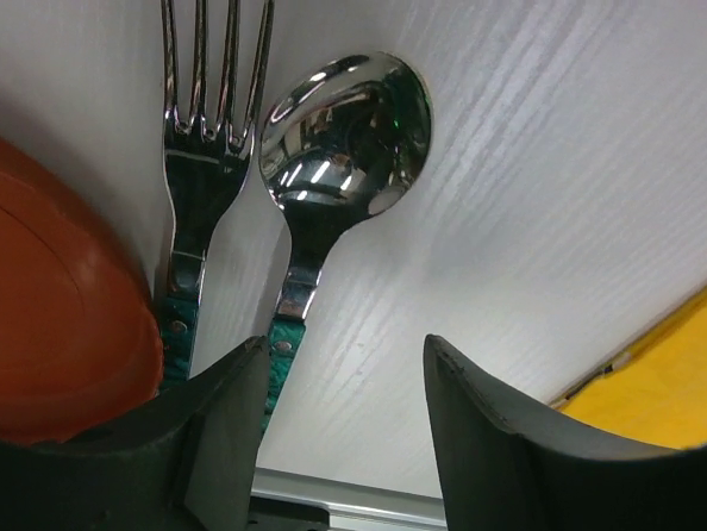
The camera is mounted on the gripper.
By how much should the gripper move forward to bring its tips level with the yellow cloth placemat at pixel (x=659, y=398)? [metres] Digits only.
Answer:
0.016
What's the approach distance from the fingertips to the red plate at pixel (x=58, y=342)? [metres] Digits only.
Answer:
0.019
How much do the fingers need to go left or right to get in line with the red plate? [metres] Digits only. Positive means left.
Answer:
0.115
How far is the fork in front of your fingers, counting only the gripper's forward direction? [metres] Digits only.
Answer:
0.026
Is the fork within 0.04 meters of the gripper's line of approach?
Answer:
no
